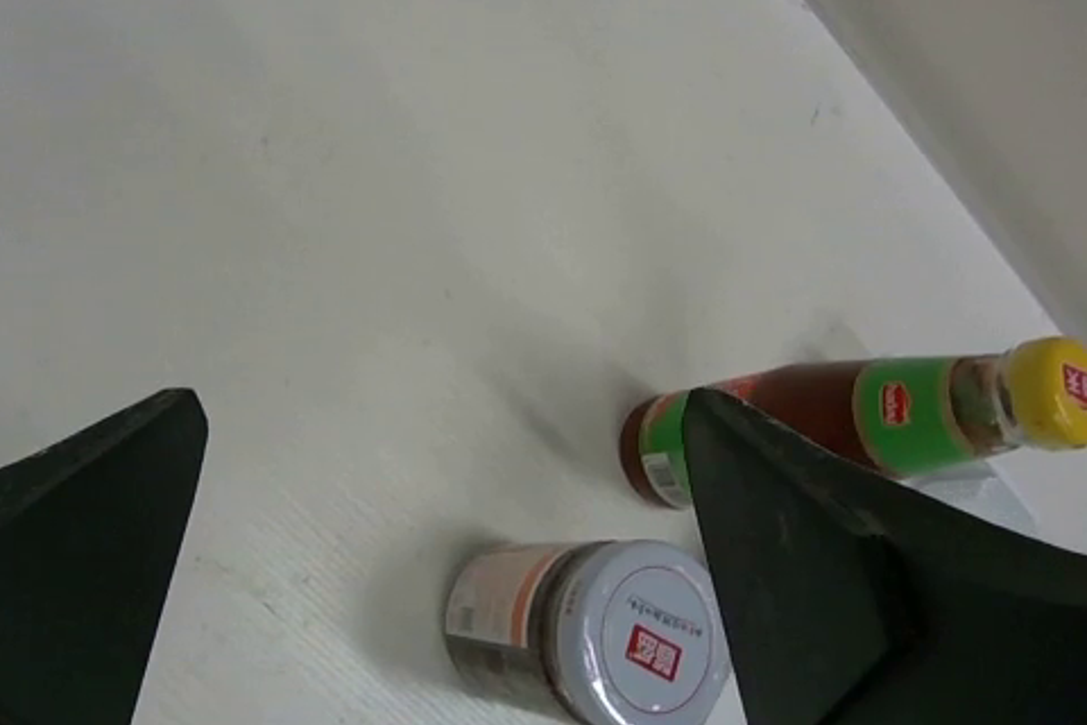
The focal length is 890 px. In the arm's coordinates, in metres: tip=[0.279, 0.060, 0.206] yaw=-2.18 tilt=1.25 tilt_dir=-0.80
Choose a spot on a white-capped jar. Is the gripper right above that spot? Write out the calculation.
White-capped jar: at (598, 637)
Going straight down, the gripper lands at: (184, 509)
Offset right in the picture ≈ 0.105 m
Offset up in the picture ≈ -0.042 m
Picture right, in the arm's axes = (cos(yaw), sin(yaw)) = (cos(-2.18), sin(-2.18)) = (-0.572, -0.820)
Picture up, in the arm's axes = (-sin(yaw), cos(yaw)) = (0.820, -0.572)
Move = offset right × picture right + offset up × picture up = 0.105 × (-0.572, -0.820) + (-0.042) × (0.820, -0.572) = (-0.095, -0.062) m
Goal = tip + move = (0.279, 0.060) + (-0.095, -0.062) = (0.184, -0.002) m
Distance to move = √((-0.095)² + (-0.062)²) = 0.113 m
Lined up (within 0.02 m)? 0.113 ≥ 0.02, so no
